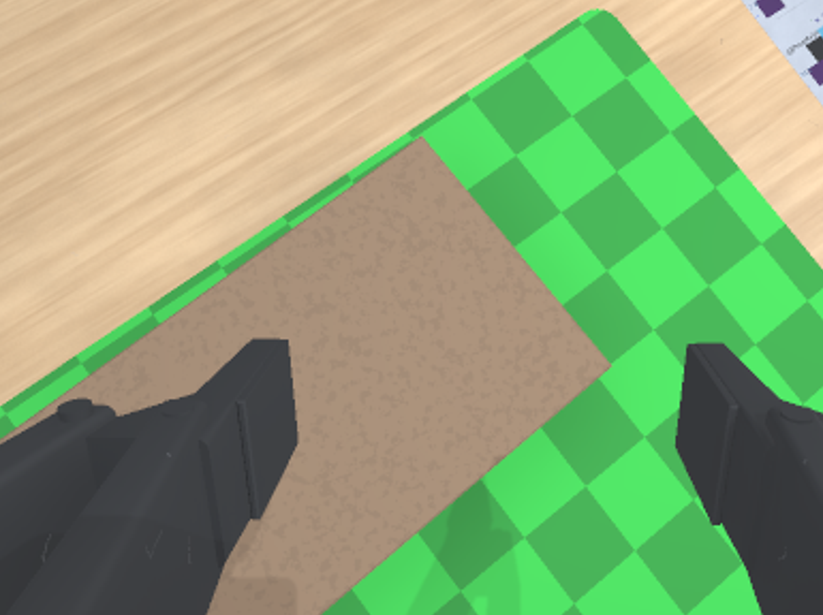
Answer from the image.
In the left-right direction, how far is the box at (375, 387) from the fingers?
[A] left by 4.0 centimetres
[B] right by 4.0 centimetres
A
How far must the end effector travel sideways and vertically to aim directly at the spot at (522, 159)?
right by 1.5 centimetres, up by 2.0 centimetres
How far is the spot at (558, 601) in front of your fingers, counting only the gripper's forward direction?
[A] 18.1 centimetres
[B] 9.4 centimetres
B
how far sideways is the spot at (415, 492) from the tool tip
[A] right by 2.5 centimetres
[B] left by 2.5 centimetres
B
How far should you strafe to line up with the spot at (558, 601)?
[A] right by 2.8 centimetres
[B] left by 2.8 centimetres
A
What forward distance along the gripper's pointing direction separates the fingertips from the box?
[A] 81.7 centimetres
[B] 39.9 centimetres
[C] 19.5 centimetres
[D] 9.5 centimetres
D
